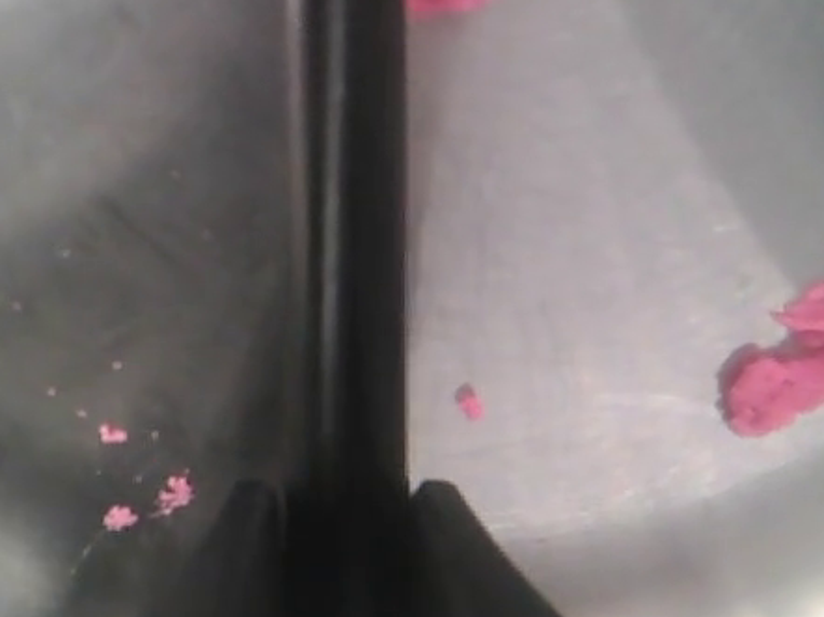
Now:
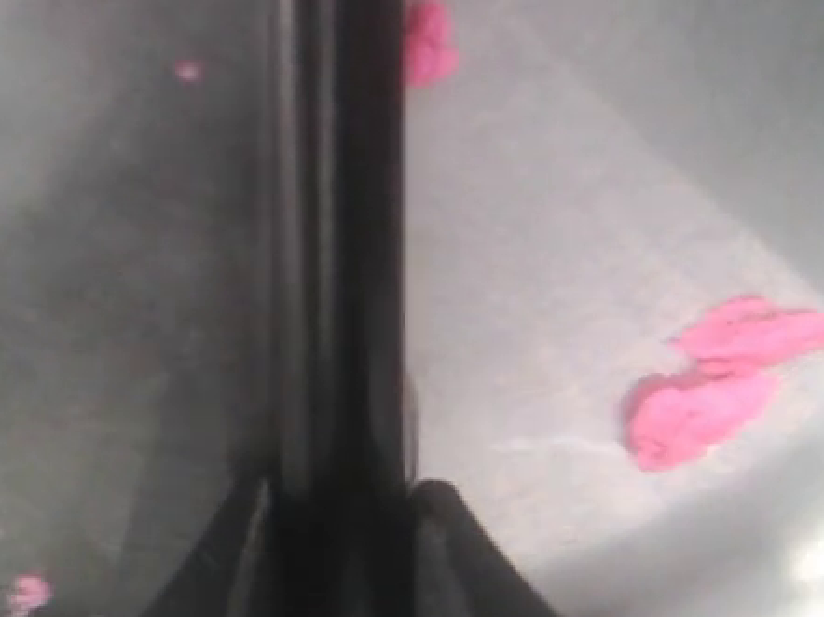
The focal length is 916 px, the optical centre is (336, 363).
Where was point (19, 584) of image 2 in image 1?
[167, 482]
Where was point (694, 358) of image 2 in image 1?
[792, 331]
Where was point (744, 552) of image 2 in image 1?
out of view
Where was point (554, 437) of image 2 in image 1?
[656, 393]
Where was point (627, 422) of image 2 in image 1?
[725, 387]
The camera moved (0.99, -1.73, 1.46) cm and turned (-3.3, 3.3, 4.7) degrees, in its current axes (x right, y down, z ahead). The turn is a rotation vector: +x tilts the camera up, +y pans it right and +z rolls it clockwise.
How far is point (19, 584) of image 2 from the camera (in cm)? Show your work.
In image 1: (167, 482)
Lens distortion: small
Without the rotation = (167, 482) rotated by (3.3, -3.3, -4.7) degrees = (121, 446)
Disparity in y = 446 − 584 = -138 px
Pixels from centre = 446 − 363 = 83 px
Depth = (focal length × move down − pixels from centre × move ahead) / disparity = (916 × (-1.73) − 83 × 1.46) / (-138) = (-1584.68 − 121.18) / (-138) = -1705.86 / (-138) = 12.4 cm
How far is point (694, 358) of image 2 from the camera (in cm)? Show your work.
In image 1: (792, 331)
Lens distortion: small
Without the rotation = (792, 331) rotated by (3.3, -3.3, -4.7) degrees = (724, 245)
Disparity in y = 245 − 358 = -113 px
Pixels from centre = 245 − 363 = -118 px
Depth = (focal length × move down − pixels from centre × move ahead) / disparity = (916 × (-1.73) − (-118) × 1.46) / (-113) = (-1584.68 − (-172.28)) / (-113) = -1412.4 / (-113) = 12.5 cm
